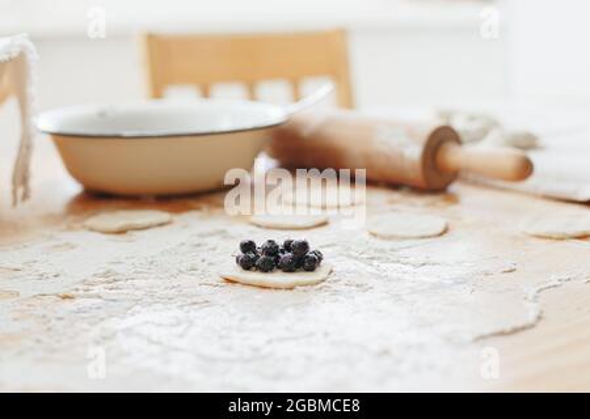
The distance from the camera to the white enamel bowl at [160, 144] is 125.7 cm.
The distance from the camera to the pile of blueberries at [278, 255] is 104.3 cm.
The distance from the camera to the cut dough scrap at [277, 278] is 101.4 cm.
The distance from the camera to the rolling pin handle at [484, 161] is 123.6 cm.
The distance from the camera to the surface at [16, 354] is 90.2 cm.
